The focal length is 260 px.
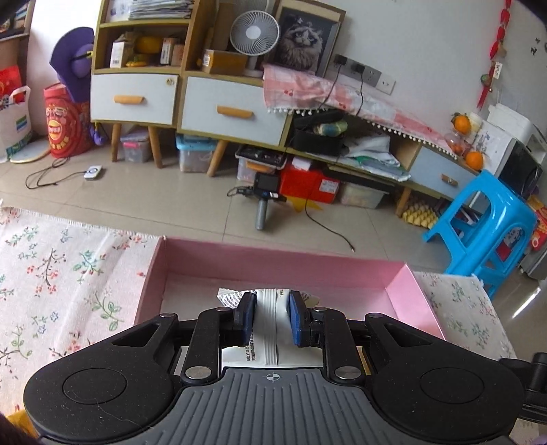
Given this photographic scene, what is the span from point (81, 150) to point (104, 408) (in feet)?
4.19

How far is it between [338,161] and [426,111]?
0.63m

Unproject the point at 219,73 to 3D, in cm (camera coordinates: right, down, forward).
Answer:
(-18.1, -53.7, 70.5)

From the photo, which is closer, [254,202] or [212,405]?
[212,405]

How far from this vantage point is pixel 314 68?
2.957 ft

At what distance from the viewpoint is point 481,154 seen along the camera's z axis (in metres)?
0.94

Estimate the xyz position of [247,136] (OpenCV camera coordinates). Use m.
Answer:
(-0.094, -0.353, 0.852)

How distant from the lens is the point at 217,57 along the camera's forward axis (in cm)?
66.4

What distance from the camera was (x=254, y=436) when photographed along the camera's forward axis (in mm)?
39

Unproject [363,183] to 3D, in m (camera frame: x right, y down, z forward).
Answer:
(0.366, -0.219, 0.993)

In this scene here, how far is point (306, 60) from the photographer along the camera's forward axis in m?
0.88

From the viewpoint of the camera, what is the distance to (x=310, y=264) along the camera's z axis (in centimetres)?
23.3

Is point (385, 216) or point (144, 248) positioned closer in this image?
point (144, 248)

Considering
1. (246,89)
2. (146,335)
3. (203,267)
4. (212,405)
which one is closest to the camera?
(212,405)

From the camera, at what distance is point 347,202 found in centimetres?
107.5

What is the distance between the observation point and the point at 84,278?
0.19 m

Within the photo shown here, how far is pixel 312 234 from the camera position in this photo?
877mm

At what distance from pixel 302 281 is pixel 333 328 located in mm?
163

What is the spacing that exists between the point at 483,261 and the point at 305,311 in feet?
3.35

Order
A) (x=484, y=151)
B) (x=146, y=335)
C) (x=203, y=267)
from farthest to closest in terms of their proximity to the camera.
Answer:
(x=484, y=151)
(x=203, y=267)
(x=146, y=335)

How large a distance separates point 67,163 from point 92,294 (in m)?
1.06

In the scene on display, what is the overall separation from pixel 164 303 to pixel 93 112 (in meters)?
0.95

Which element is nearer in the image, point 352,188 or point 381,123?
point 381,123
